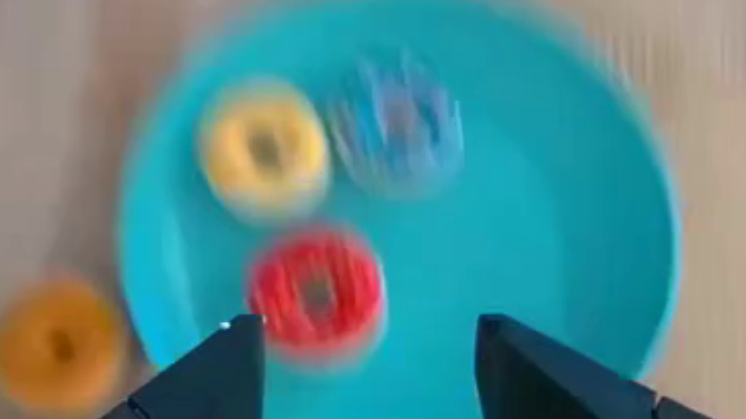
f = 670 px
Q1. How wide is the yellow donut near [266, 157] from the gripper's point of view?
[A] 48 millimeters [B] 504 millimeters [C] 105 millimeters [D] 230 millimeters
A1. [A]

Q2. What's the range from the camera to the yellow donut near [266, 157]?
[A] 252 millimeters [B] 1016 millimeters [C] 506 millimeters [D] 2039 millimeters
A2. [A]

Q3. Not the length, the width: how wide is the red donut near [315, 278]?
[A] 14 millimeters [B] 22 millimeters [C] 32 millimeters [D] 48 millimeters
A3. [D]

